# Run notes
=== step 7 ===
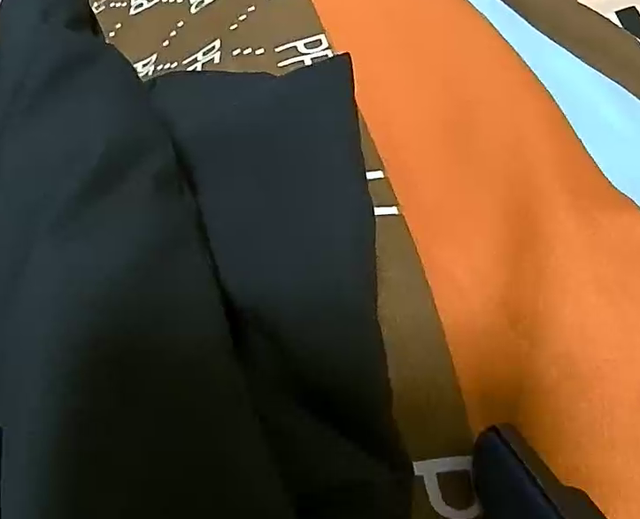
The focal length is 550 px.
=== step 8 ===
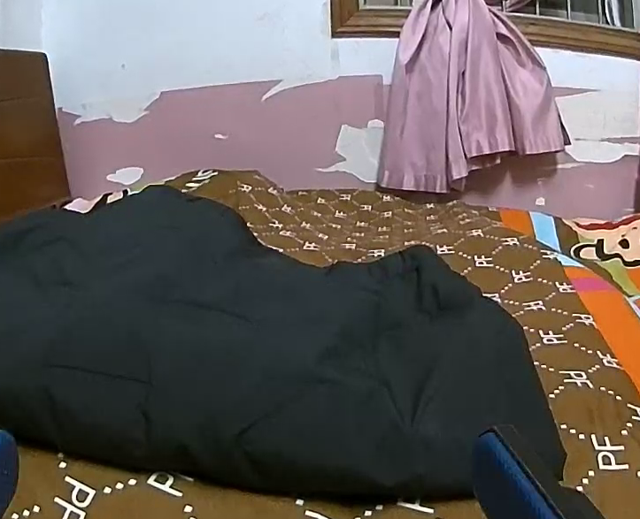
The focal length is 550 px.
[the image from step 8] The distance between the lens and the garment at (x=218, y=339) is 0.33 m.
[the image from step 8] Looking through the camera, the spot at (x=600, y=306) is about 0.62 m away.
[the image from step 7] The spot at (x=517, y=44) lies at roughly 0.21 m from the camera.
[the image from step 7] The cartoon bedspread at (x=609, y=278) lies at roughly 0.13 m from the camera.
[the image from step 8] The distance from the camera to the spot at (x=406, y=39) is 1.31 m.
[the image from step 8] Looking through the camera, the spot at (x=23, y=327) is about 0.32 m away.
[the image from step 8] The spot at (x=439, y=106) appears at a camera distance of 1.32 m.
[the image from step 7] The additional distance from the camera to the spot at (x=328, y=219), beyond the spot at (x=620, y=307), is 0.03 m.
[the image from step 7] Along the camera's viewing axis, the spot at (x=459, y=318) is 0.13 m out.
